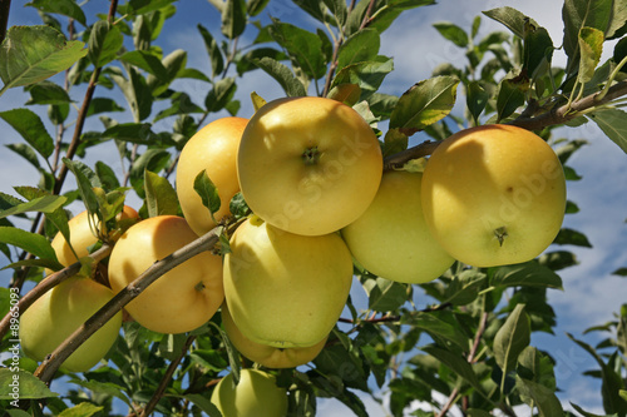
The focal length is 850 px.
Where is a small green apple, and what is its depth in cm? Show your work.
Position in the image: (396, 233)
Edges: (384, 174), (411, 283)
Apparent size = √((411 - 384)² + (283 - 174)²) = 112 px
True size ≈ 6.2 cm
Depth = focal length × true size / apparent size = 850 × 6.2 / 112 = 47.1 cm
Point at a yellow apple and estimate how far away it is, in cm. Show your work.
Position in the image: (494, 195)
Edges: (423, 185), (564, 205)
Apparent size = √((564 - 423)² + (205 - 185)²) = 142 px
True size ≈ 7.3 cm
Depth = focal length × true size / apparent size = 850 × 7.3 / 142 = 43.7 cm
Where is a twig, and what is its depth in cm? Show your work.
Position in the image: (124, 299)
Edges: (36, 372), (240, 222)
Apparent size = √((240 - 36)² + (372 - 222)²) = 253 px
True size ≈ 14.3 cm
Depth = focal length × true size / apparent size = 850 × 14.3 / 253 = 48.0 cm
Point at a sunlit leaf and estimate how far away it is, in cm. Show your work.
Position in the image: (424, 104)
Edges: (390, 127), (458, 79)
Apparent size = √((458 - 390)² + (127 - 79)²) = 83 px
True size ≈ 4.7 cm
Depth = focal length × true size / apparent size = 850 × 4.7 / 83 = 48.1 cm
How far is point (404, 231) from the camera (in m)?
0.467
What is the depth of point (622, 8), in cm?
47.3
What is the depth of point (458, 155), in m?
0.439
